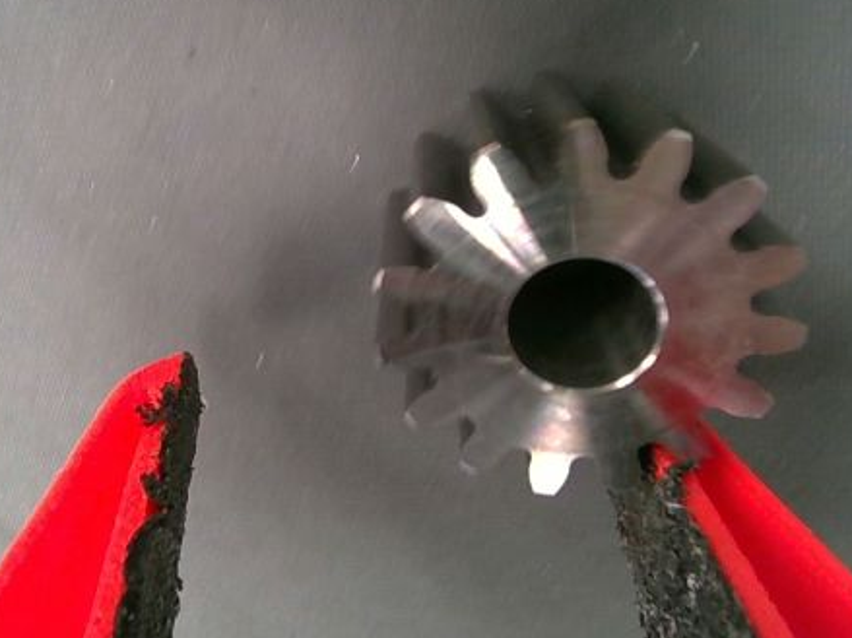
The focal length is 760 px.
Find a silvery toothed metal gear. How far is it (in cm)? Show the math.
Location: (571, 320)
Endpoints: (408, 231), (737, 366)
Size in the image = sqrt((737 - 408)^2 + (366 - 231)^2) = 356 px
Actual size: about 3.8 cm
Depth = focal length * actual size / size in the image = 760 * 3.8 / 356 = 8.1 cm
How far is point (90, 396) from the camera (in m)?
0.119
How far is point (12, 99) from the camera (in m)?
0.102
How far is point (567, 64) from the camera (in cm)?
9.2
